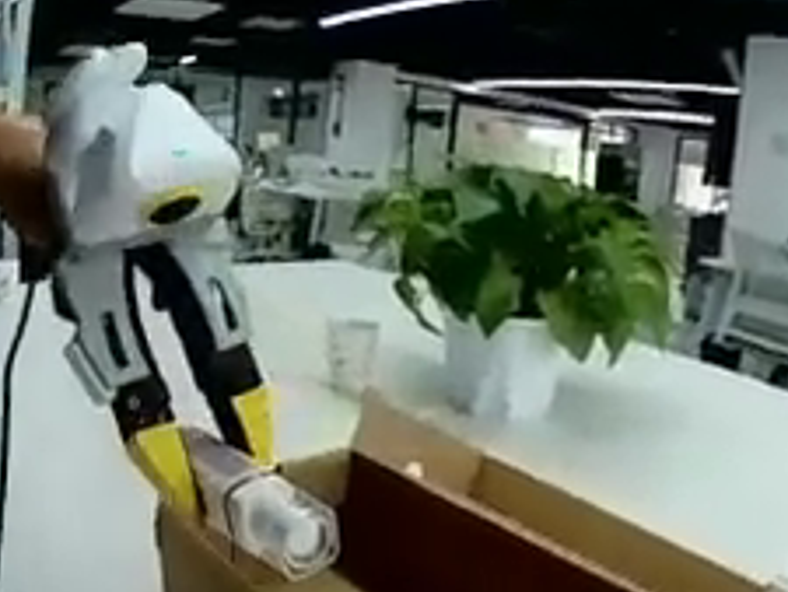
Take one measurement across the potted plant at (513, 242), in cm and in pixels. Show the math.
Physical size ≈ 24.3 cm
Endpoints: (471, 165), (578, 359)
Size in pixels = √((578 − 471)² + (359 − 165)²) = 222 px
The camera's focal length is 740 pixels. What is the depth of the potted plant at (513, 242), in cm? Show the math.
Distance = focal length × physical size / size in pixels = 740 × 24.3 / 222 = 81.0 cm
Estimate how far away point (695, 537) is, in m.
0.63
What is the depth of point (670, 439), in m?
0.89
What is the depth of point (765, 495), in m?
0.73
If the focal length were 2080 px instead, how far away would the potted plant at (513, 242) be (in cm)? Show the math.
Distance = focal length × physical size / size in pixels = 2080 × 24.3 / 222 = 227.7 cm
